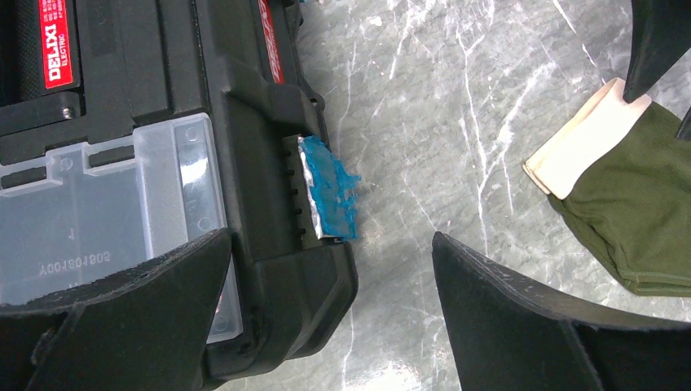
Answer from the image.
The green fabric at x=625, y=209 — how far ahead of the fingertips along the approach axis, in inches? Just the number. 4.6
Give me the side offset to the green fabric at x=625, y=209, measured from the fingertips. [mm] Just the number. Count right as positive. 266
